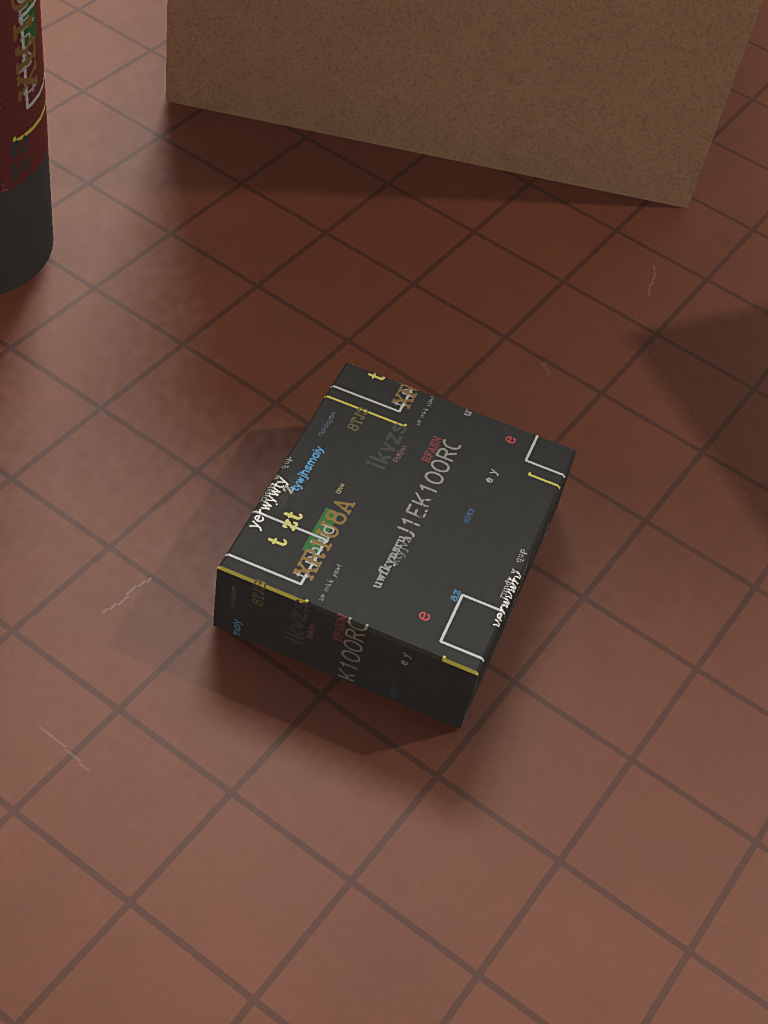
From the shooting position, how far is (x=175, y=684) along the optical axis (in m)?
0.392

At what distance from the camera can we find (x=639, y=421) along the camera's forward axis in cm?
47.7

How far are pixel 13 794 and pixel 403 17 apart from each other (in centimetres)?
29.9

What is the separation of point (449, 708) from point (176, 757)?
0.072 m

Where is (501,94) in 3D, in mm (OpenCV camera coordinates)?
(42, -150, 528)

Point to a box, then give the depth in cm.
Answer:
(394, 543), 39.7 cm

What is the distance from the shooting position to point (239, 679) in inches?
15.58

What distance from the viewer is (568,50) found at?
1.674ft

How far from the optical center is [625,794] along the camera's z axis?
38.9 centimetres

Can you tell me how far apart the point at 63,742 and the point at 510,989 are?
0.419ft

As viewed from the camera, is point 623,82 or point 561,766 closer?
point 561,766

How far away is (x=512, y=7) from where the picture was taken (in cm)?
50.1

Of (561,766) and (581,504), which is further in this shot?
(581,504)

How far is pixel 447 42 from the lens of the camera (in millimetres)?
515

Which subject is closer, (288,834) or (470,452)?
(288,834)

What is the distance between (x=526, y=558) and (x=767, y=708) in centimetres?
8.2

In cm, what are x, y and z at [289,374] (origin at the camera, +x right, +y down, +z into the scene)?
(-3.0, -4.4, 47.0)

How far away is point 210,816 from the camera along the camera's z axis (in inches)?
14.54
